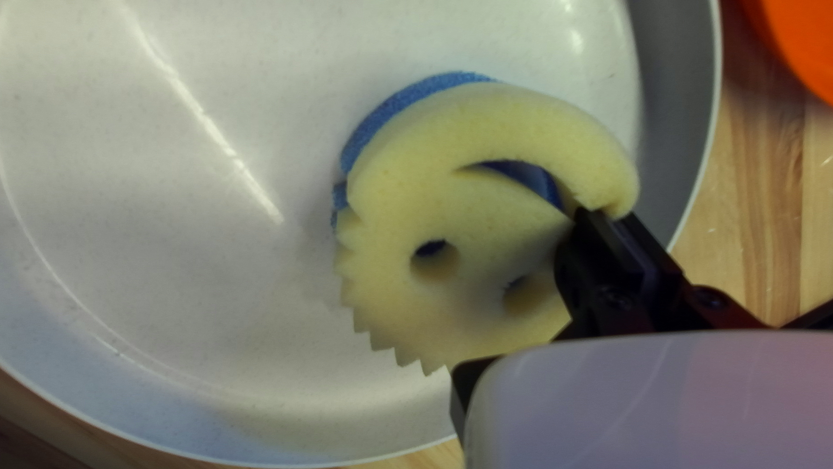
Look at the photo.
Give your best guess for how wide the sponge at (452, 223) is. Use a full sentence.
From the image, the width of the sponge at (452, 223) is estimated at 81 mm.
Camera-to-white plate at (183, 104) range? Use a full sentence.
The white plate at (183, 104) is at a depth of 140 mm.
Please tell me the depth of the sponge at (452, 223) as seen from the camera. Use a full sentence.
The depth of the sponge at (452, 223) is 141 mm.
